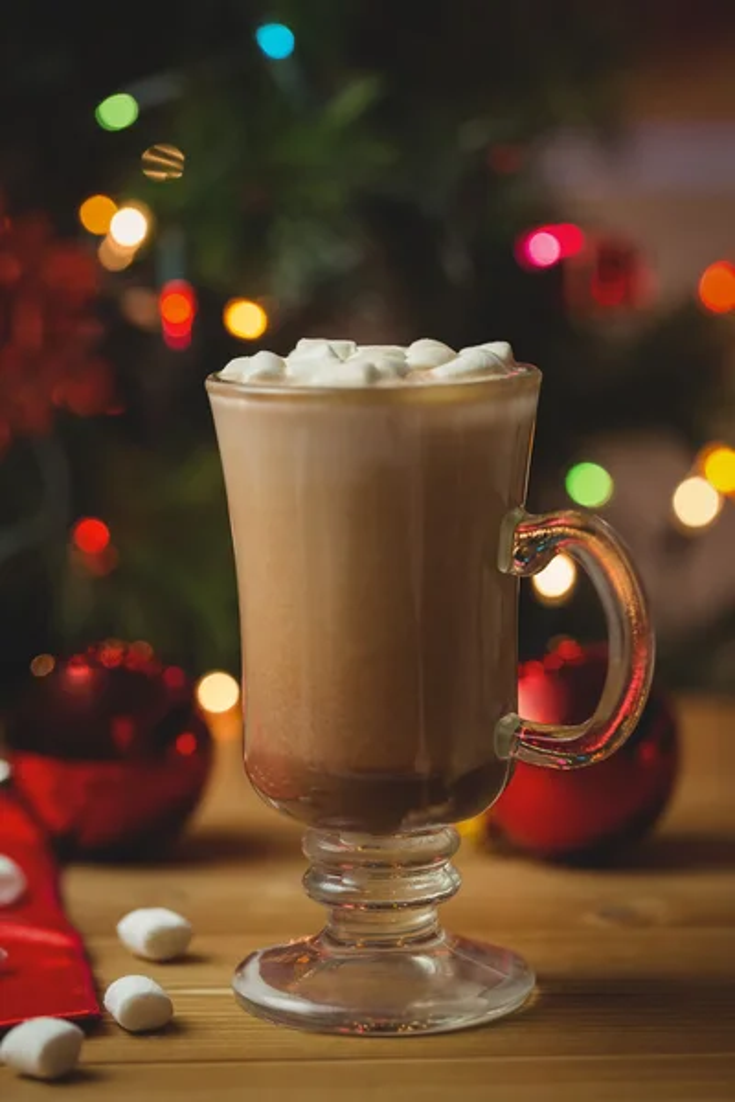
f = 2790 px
Question: The red christmas bauble located at <590, 790> width?
Answer: 5.7 centimeters wide.

Question: In the real world, how wide is the marshmallow on table located at <155, 933>?
Answer: About 1.3 centimeters.

Question: What depth would a depth sensor at the camera report for the marshmallow on table located at <155, 933>?
Answer: Approximately 67.3 centimeters.

Question: How much does the glass footed mug located at <395, 674> measure along its longest side?
Answer: It measures roughly 14.6 centimeters.

